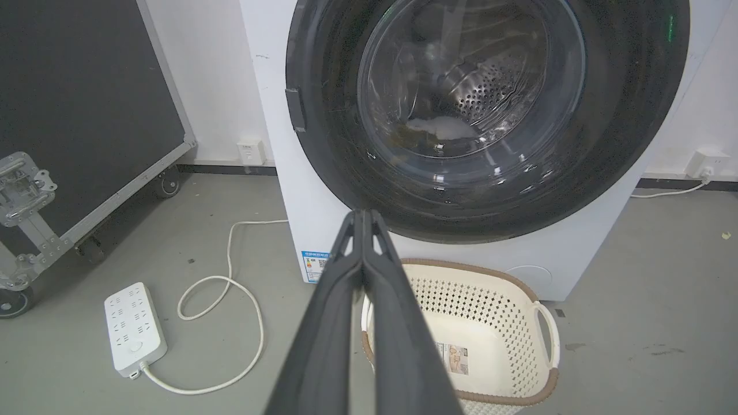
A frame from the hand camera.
(1) Depth-wise, the surface at x=143, y=192 or the surface at x=146, y=265: which comes first?
Solution: surface at x=146, y=265
(2) From the camera's point of view, is the surface at x=241, y=139 more than 60 centimetres away? Answer yes or no.
Solution: Yes
(3) How far away does the surface at x=166, y=183 sit from the point where this was shot? Report lengths in centimetres.
Solution: 108.5
(4) How far apart are the surface at x=241, y=139 and the surface at x=253, y=143 in real space, point to point? Report lengths in centimetres.
Solution: 6.4
(5) Less than 120 centimetres from the camera: is that where the surface at x=560, y=274 is? Answer yes or no.
Solution: Yes
